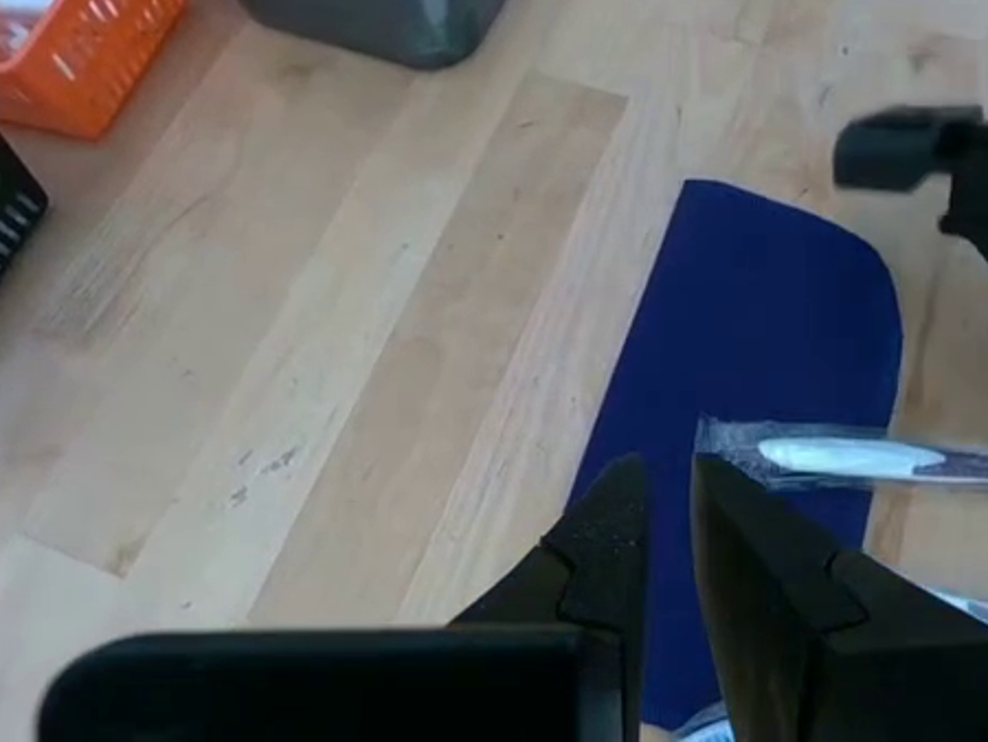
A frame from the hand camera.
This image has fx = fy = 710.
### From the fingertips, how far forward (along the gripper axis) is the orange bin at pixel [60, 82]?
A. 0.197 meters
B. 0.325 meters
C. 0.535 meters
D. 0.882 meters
A

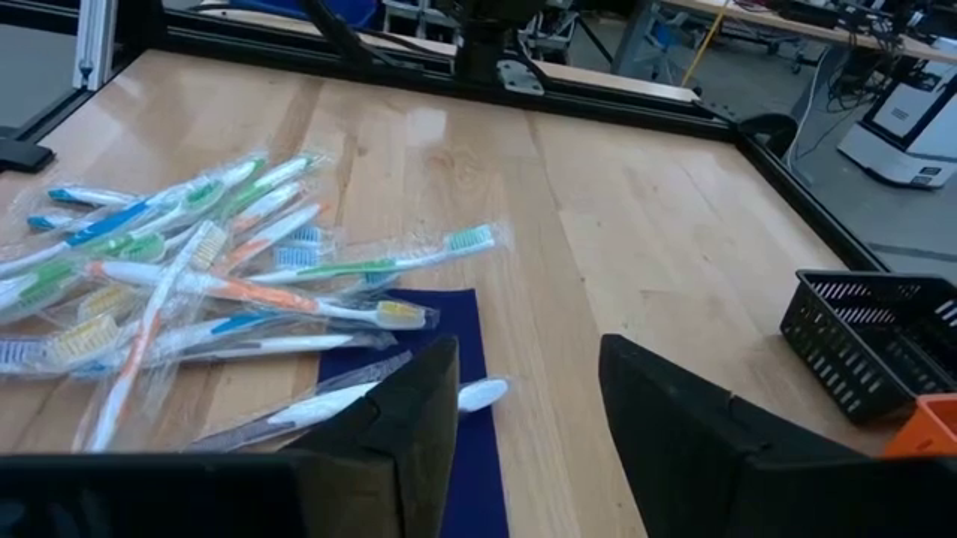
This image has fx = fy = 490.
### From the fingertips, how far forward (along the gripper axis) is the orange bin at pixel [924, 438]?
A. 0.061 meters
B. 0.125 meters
B

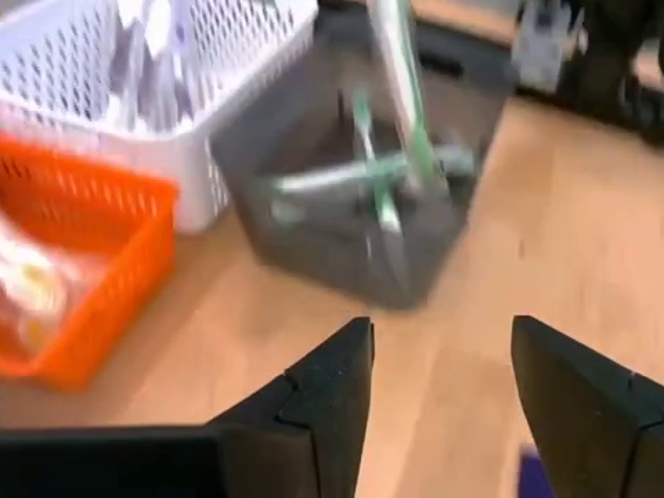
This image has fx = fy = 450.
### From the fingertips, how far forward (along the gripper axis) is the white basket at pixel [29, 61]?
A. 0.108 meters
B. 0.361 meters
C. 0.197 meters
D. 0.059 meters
C

